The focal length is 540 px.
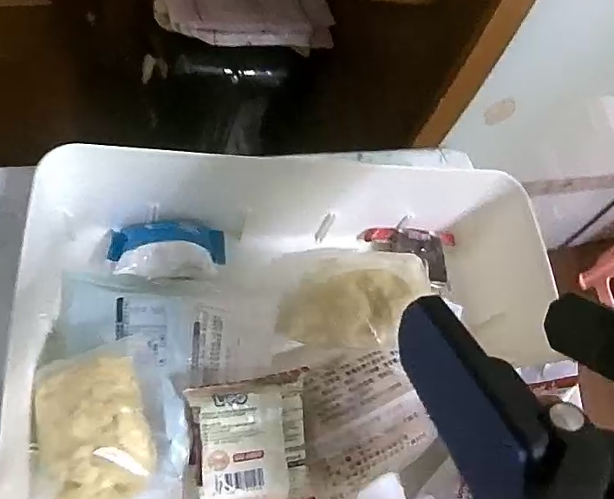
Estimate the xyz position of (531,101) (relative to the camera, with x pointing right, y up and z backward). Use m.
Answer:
(0.325, 0.187, -0.689)

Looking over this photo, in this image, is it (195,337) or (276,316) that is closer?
(195,337)

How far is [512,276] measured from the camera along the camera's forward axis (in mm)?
355

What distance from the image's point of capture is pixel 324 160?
311mm

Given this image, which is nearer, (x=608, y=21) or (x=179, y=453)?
(x=179, y=453)

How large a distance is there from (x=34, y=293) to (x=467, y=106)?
547 millimetres

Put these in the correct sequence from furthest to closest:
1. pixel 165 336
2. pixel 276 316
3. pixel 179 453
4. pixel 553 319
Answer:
1. pixel 276 316
2. pixel 165 336
3. pixel 179 453
4. pixel 553 319

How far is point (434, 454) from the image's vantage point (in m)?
0.317

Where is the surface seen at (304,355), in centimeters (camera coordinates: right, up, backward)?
(0.0, -6.0, -30.3)

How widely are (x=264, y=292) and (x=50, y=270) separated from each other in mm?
130

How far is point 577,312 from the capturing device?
5.88 inches

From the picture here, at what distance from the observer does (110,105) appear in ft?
3.852

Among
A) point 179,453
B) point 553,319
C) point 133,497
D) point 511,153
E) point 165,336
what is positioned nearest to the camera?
point 553,319

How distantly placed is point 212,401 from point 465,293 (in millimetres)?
219

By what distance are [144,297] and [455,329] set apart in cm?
23.0

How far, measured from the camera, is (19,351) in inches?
8.71

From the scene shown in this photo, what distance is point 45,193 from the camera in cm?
25.6

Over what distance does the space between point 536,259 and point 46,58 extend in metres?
1.227

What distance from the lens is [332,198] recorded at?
344 millimetres

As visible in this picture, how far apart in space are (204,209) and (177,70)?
1.787ft

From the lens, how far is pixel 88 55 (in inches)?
46.35

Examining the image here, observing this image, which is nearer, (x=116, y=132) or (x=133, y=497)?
(x=133, y=497)

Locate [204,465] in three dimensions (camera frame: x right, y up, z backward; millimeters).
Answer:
(-45, -109, -249)
